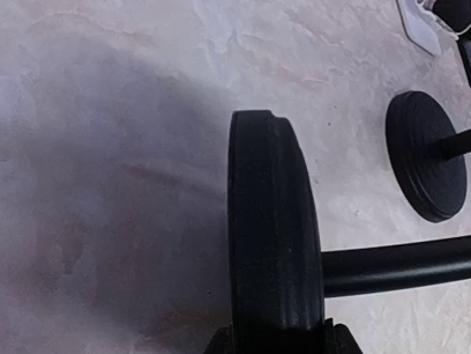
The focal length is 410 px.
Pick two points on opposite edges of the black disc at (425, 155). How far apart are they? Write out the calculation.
True span ≈ 10.8 cm
Opposite edges: (405, 92), (445, 219)
Span in pixels = √((445 − 405)² + (219 − 92)²) = 133 px
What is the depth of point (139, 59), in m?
0.181
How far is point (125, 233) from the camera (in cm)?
15.2
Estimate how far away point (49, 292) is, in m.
0.124
